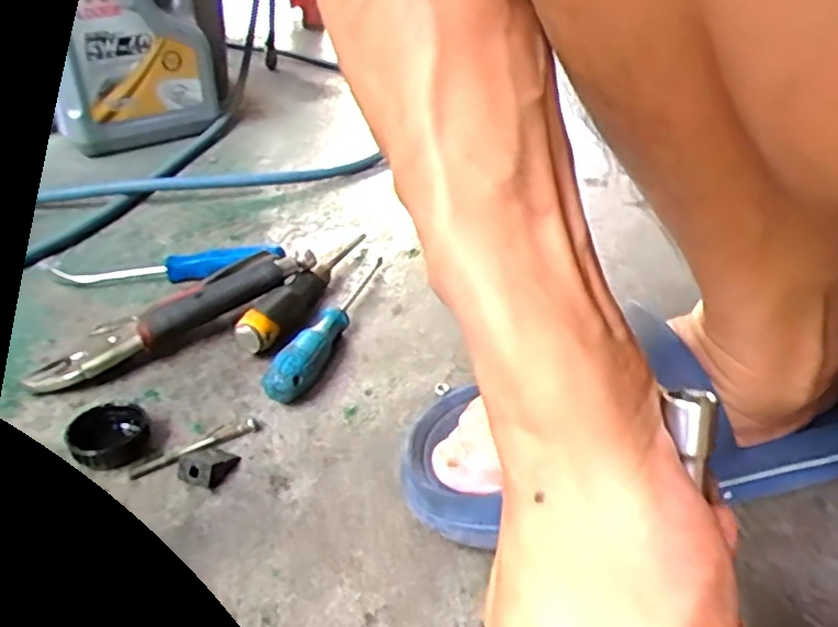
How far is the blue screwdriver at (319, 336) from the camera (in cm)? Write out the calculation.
Opposite edges: (382, 262), (261, 384)
Real span across the view ≈ 12.9 cm
Span in pixels = sqrt((382 - 261)^2 + (384 - 262)^2) = 172 px
Focal length ≈ 680 px
Distance = focal length * real span / span in pixels = 680 * 12.9 / 172 = 51.0 cm
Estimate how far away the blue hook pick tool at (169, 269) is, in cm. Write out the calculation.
Opposite edges: (57, 278), (284, 255)
Real span across the view ≈ 19.4 cm
Span in pixels = sqrt((284 - 57)^2 + (278 - 255)^2) = 228 px
Distance = focal length * real span / span in pixels = 680 * 19.4 / 228 = 57.9 cm
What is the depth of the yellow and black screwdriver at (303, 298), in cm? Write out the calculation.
Opposite edges: (237, 342), (365, 236)
Real span across the view ≈ 13.5 cm
Span in pixels = sqrt((365 - 237)^2 + (342 - 236)^2) = 166 px
Distance = focal length * real span / span in pixels = 680 * 13.5 / 166 = 55.3 cm
